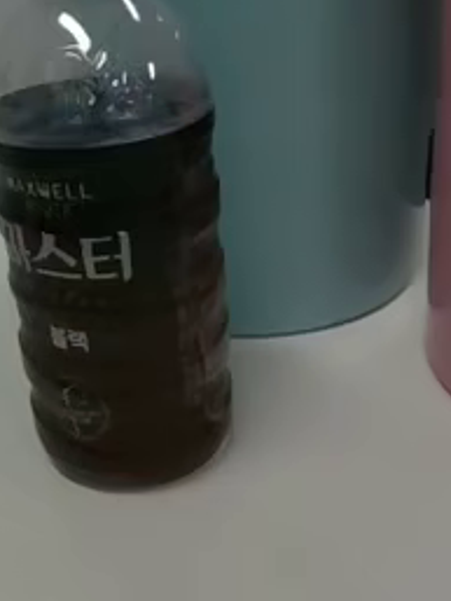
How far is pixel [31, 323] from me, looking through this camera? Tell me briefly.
10.9 inches from the camera.

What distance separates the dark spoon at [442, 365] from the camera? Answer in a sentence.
I can't answer that: there isn't a dark spoon in the photo.

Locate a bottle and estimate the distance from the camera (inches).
[101, 195], 9.6 inches

